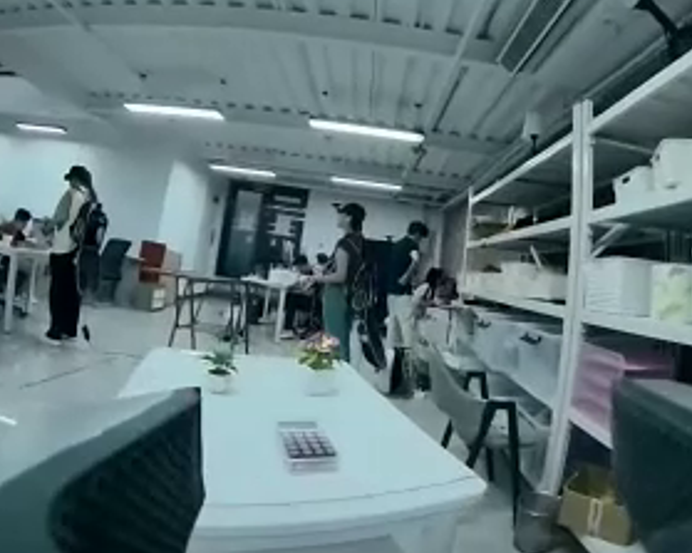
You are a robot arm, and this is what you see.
Guess how far the table at column 370, row 492 is from the lens. Spell it out. Answer: fifty-six centimetres
What's the range from the camera to pixel column 683, row 172? Spell it out. Answer: eighty-two centimetres
The calculator at column 301, row 440 closer than 30 centimetres to the lens? (yes/no) Answer: no
What distance is pixel column 350, row 207 from the camera at? Spell it out. Answer: two hundred ninety-six centimetres
what's the real distance the calculator at column 301, row 440 to the table at column 370, row 492
Spell it out. Answer: sixteen centimetres
Pixel column 353, row 522 further away than pixel column 561, row 378? (yes/no) Answer: no
how far between pixel column 224, row 497 and pixel column 561, row 378
Spell it out. Answer: one hundred fifty-one centimetres
